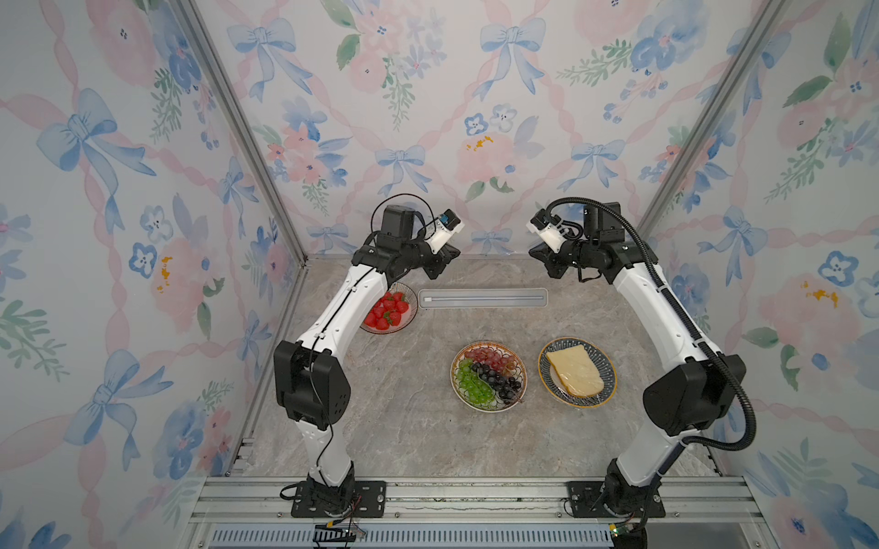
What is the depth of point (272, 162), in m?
0.987
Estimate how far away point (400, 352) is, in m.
0.996
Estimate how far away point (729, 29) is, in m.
0.756
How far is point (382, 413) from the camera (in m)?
0.882
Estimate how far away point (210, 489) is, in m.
0.777
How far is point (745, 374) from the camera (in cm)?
46.4
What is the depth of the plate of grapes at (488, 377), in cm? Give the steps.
Edges: (449, 377), (527, 377)
True size ~ 21.0 cm
Size in the image = 527 - 449 = 78 px
Focal length ~ 340 px
Depth = focal length * true size / size in the image = 340 * 21.0 / 78 = 91.5 cm
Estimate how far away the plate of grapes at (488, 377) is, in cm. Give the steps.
Edges: (488, 341), (488, 413)
True size ~ 19.7 cm
Size in the image = 413 - 341 = 72 px
Depth = focal length * true size / size in the image = 340 * 19.7 / 72 = 93.0 cm
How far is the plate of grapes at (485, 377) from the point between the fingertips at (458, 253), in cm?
33.3
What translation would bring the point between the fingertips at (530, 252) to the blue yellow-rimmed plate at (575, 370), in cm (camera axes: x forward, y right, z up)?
8.4, 14.3, -30.6
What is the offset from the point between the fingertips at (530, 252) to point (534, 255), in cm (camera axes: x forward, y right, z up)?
-1.3, 0.8, -0.7
